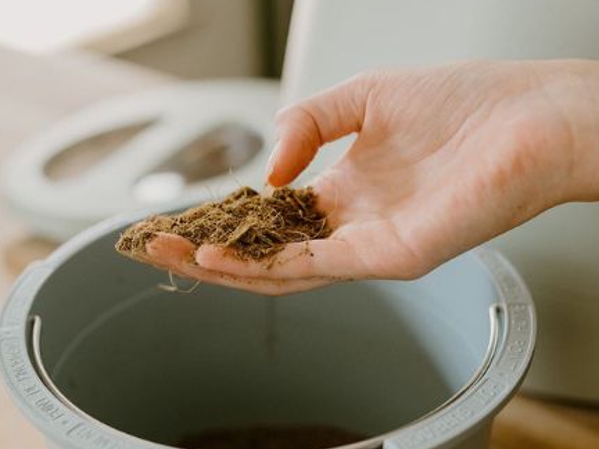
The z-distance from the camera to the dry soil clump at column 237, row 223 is 21.3 inches.
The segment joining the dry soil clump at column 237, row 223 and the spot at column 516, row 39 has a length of 6.4 inches.
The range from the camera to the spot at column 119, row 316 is 23.7 inches.
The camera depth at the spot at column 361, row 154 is 23.4 inches.
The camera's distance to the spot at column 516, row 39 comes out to 23.3 inches.
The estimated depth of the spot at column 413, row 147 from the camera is 22.9 inches.
